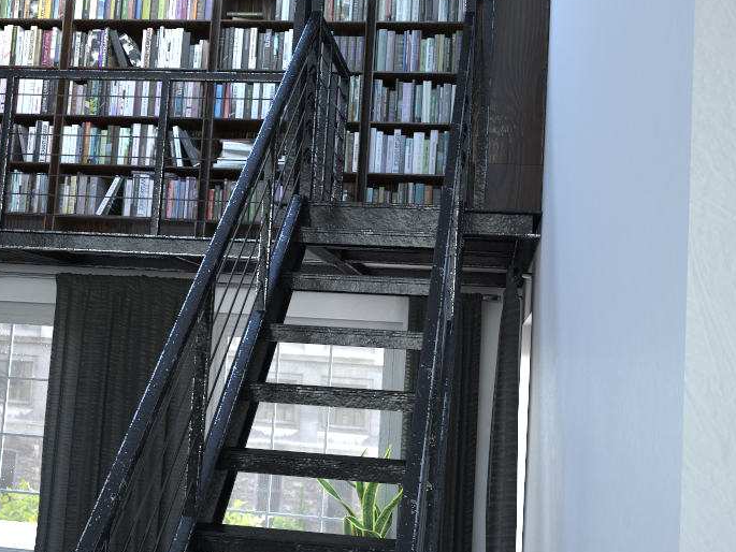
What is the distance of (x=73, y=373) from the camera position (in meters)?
5.53

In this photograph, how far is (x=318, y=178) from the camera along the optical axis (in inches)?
158

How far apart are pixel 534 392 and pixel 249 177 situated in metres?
1.30

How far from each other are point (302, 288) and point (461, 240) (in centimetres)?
54

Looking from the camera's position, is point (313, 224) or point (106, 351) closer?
point (313, 224)

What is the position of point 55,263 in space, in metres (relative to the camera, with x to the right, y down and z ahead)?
(-1.86, -0.07, 5.63)

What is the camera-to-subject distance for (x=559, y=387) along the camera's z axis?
6.91ft

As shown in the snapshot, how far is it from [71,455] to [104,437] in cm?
21

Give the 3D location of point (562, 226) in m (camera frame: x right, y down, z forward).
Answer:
(0.46, -0.12, 2.25)

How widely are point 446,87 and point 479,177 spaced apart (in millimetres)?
2002

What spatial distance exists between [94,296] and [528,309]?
8.69 ft

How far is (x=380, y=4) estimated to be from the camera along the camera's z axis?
17.5 feet

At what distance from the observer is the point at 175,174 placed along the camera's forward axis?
214 inches

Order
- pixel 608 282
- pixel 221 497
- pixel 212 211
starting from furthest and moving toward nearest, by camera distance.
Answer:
pixel 212 211
pixel 221 497
pixel 608 282

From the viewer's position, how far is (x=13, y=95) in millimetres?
4857

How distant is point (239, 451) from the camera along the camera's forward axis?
2.47m

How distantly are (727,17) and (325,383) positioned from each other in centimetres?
491

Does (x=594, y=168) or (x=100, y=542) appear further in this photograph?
(x=100, y=542)

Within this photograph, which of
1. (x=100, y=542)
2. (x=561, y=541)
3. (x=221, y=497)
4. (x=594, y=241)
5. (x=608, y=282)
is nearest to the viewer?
(x=608, y=282)

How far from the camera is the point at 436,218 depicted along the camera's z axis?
3.31 metres

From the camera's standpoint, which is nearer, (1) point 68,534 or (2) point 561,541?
(2) point 561,541

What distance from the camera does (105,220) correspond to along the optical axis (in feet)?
18.3

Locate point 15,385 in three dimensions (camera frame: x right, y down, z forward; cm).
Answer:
(-217, 67, 583)
